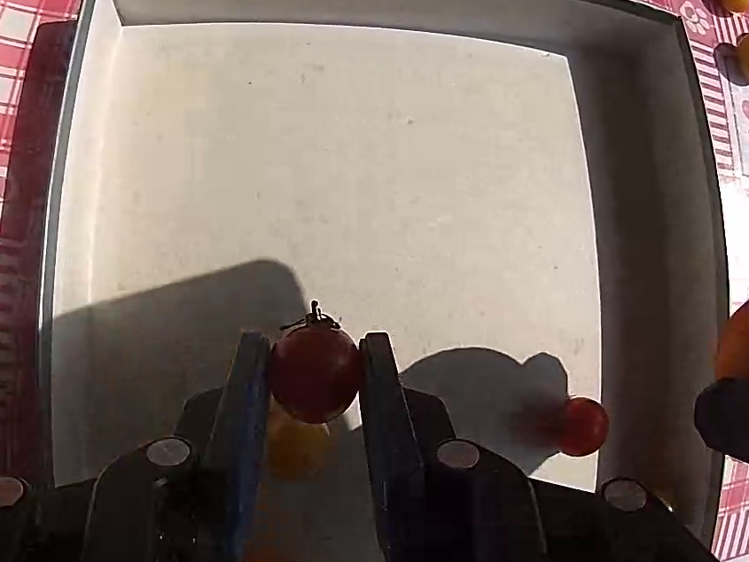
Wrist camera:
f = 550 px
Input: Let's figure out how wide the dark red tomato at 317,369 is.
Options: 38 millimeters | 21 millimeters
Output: 21 millimeters
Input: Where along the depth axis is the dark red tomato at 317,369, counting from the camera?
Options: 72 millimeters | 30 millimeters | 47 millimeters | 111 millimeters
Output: 111 millimeters
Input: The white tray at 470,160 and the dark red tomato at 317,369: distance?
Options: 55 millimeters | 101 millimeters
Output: 101 millimeters
